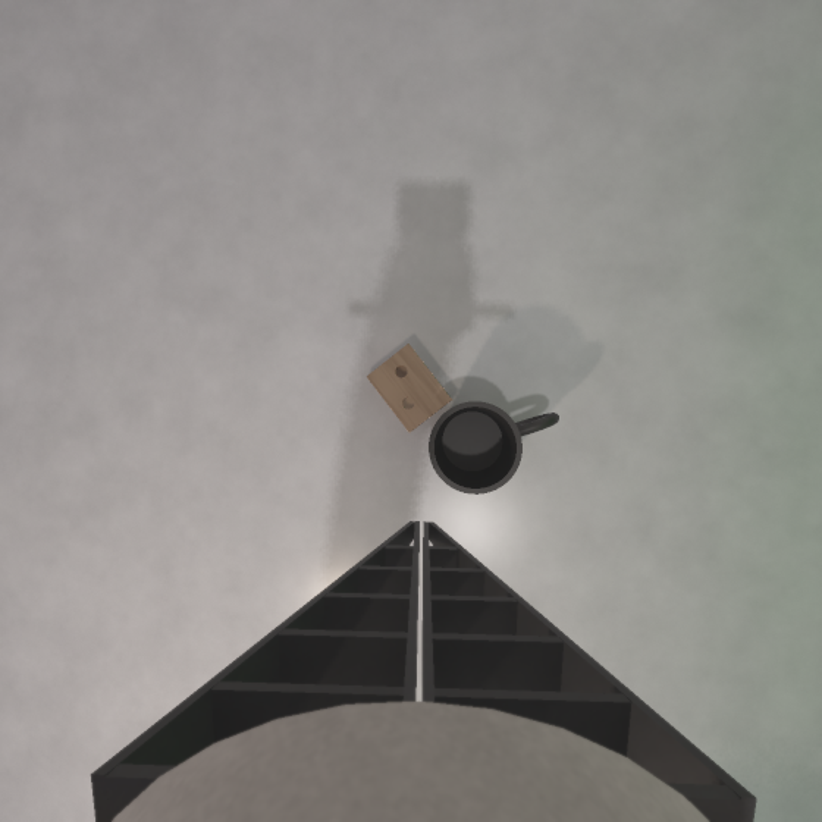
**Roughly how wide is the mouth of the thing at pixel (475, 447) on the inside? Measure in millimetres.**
approximately 70 mm

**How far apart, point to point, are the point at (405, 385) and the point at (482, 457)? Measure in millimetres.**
approximately 107 mm

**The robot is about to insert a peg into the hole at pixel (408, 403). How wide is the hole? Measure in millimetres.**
approximately 12 mm

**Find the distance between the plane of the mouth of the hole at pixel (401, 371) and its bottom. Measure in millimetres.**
approximately 7 mm

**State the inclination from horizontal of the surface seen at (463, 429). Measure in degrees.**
approximately 0 deg

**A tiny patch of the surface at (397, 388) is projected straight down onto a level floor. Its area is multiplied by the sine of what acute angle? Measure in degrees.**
approximately 90 deg

